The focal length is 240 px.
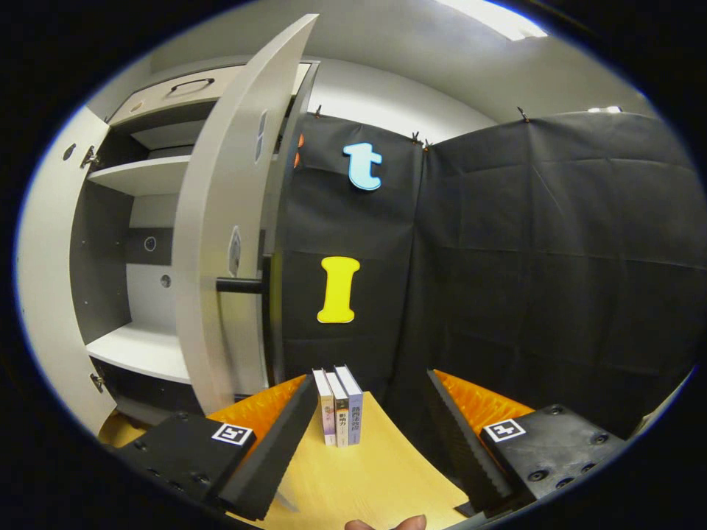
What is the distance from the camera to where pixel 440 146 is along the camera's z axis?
1.067m

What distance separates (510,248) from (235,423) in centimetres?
89.7

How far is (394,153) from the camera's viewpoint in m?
1.115

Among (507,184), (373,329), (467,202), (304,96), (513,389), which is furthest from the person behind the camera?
(373,329)

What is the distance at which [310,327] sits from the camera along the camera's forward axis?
97.2 cm

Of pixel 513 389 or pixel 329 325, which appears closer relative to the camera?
pixel 513 389

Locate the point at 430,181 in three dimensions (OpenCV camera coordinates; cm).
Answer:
(39.1, -49.2, 110.3)

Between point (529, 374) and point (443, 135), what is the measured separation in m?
1.807

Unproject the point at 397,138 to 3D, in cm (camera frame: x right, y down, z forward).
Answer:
(23.4, -80.4, 113.2)

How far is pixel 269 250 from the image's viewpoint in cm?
32.4

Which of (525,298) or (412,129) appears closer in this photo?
(525,298)

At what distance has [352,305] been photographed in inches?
41.48

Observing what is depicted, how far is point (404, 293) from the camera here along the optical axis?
1.160 meters

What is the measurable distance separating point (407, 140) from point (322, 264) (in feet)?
3.061

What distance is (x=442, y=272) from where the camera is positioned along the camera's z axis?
982 millimetres

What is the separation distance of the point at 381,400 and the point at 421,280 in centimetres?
82.4

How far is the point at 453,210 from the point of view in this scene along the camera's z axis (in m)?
0.960
